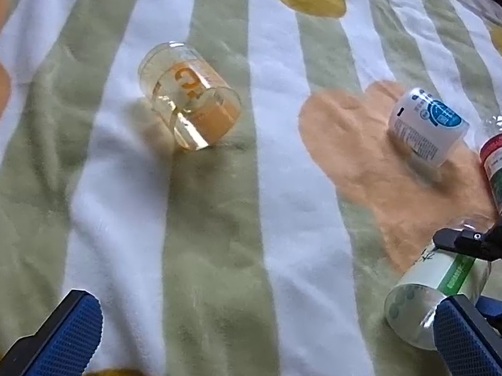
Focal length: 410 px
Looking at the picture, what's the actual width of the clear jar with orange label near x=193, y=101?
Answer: around 5.7 cm
